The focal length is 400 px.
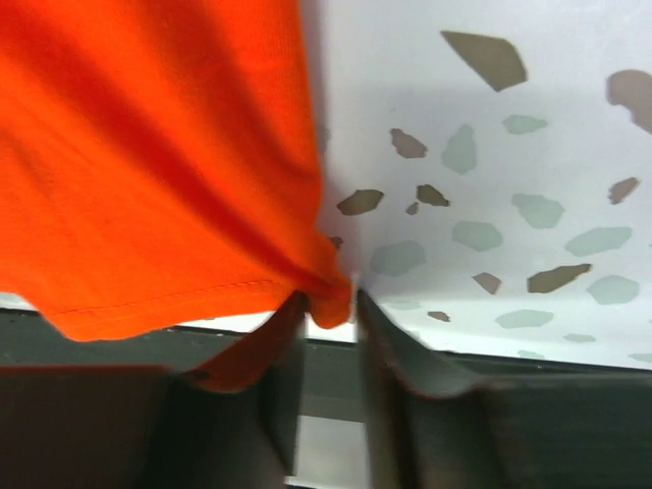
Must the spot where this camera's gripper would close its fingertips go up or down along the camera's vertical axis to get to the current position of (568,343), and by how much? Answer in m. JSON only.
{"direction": "down", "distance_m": 0.019}

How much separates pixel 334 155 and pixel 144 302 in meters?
0.093

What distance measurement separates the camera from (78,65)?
8.3 centimetres

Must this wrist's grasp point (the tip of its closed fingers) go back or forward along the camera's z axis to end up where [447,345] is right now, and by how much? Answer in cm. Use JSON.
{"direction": "forward", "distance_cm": 2.5}

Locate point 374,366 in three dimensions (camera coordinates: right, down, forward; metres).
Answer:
(0.009, 0.025, 0.088)

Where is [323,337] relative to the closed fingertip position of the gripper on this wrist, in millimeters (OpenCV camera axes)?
(-4, 22, 34)

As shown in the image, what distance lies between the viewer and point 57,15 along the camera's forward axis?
77 mm

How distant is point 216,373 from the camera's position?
7.3cm

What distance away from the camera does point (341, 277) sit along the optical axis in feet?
0.446

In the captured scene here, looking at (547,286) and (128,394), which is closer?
(128,394)

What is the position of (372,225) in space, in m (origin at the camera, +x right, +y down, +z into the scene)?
(0.011, -0.007, 0.117)

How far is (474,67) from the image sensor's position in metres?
0.076

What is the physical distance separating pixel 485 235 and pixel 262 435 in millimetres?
82

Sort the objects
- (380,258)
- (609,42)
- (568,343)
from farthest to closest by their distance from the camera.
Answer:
(568,343) > (380,258) > (609,42)

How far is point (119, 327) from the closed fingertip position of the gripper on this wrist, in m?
0.082

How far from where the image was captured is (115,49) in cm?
8.0

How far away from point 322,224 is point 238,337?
101mm

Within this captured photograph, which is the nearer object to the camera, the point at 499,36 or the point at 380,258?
the point at 499,36

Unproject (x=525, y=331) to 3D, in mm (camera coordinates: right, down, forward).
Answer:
(75, 32, 156)

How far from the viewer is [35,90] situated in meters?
0.085

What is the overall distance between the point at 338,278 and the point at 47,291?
0.104 meters

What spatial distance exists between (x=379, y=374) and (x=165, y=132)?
7.2cm

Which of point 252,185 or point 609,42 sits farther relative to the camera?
point 252,185

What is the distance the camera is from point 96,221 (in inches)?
4.68

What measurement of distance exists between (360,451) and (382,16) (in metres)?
0.353

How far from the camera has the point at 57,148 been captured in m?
0.100

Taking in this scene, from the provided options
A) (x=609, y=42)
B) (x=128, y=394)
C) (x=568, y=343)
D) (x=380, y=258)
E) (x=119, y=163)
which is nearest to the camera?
(x=128, y=394)
